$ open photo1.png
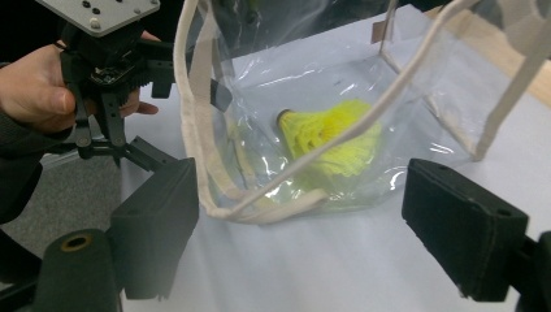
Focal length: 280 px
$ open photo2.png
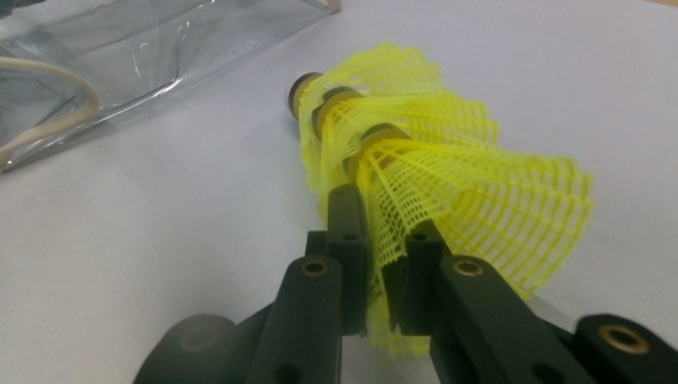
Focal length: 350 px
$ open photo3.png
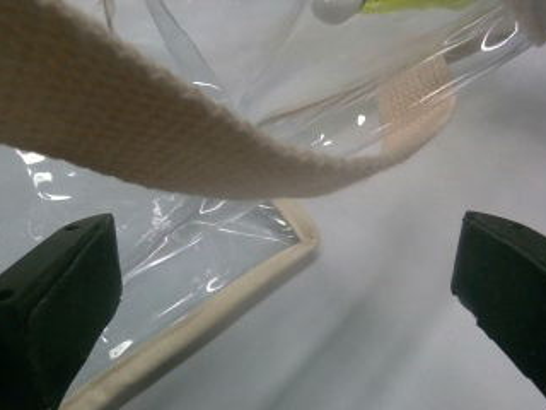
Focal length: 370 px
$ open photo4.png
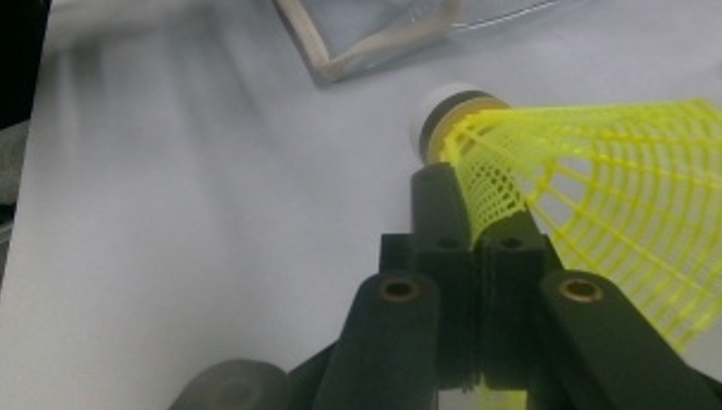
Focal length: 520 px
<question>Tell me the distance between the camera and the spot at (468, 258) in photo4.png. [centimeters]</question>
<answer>7.7 centimeters</answer>
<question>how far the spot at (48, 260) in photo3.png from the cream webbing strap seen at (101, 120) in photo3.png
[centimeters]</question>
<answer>3.7 centimeters</answer>
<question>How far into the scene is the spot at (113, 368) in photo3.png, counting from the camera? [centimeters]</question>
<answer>13.0 centimeters</answer>
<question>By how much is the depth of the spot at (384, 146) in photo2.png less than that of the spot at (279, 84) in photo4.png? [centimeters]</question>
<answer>12.6 centimeters</answer>
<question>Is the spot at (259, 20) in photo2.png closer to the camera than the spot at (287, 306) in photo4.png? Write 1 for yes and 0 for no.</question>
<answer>0</answer>
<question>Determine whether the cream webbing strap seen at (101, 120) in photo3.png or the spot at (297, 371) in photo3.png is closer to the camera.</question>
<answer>the cream webbing strap seen at (101, 120) in photo3.png</answer>
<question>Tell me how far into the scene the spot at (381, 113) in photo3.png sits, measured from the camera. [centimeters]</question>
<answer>13.4 centimeters</answer>
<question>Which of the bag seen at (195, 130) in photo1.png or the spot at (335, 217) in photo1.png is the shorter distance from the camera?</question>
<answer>the bag seen at (195, 130) in photo1.png</answer>
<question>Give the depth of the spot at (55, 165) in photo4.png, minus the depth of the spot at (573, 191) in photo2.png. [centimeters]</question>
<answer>11.3 centimeters</answer>
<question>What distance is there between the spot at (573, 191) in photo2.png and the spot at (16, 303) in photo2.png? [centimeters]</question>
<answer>22.7 centimeters</answer>
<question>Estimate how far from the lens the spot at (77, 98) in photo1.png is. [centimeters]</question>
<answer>21.1 centimeters</answer>
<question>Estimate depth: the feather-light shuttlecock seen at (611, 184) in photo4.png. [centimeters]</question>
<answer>13.3 centimeters</answer>
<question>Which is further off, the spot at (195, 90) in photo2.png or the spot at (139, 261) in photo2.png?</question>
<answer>the spot at (195, 90) in photo2.png</answer>
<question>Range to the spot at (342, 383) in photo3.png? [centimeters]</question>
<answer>15.2 centimeters</answer>
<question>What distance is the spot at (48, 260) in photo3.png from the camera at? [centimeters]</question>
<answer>6.7 centimeters</answer>
